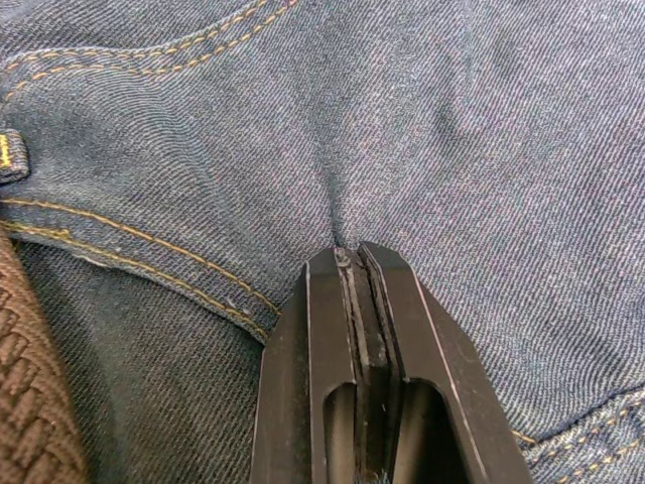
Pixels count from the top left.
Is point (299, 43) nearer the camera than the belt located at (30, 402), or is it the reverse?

Should be the belt located at (30, 402).

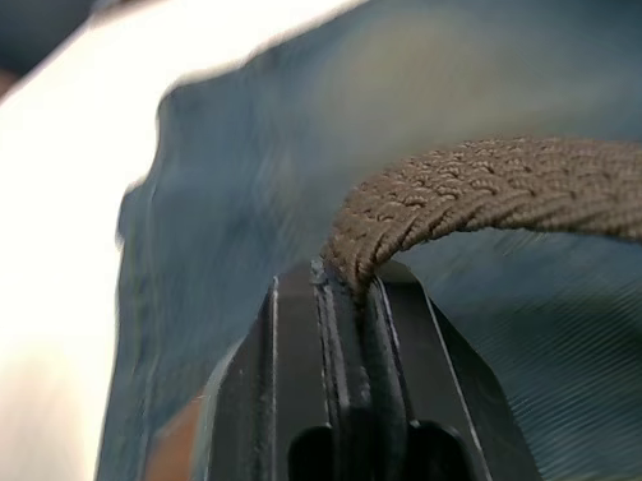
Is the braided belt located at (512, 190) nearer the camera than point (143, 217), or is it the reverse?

Should be the braided belt located at (512, 190).

